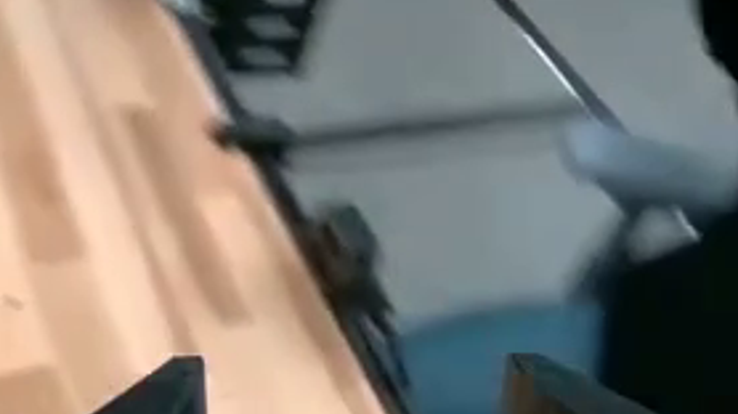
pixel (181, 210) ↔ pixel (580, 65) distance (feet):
7.1
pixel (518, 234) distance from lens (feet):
6.6
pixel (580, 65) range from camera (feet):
8.5
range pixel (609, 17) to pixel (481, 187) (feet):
3.5
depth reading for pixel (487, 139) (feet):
7.2
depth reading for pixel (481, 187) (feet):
6.8
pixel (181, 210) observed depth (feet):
2.0
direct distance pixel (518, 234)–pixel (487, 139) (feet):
1.0
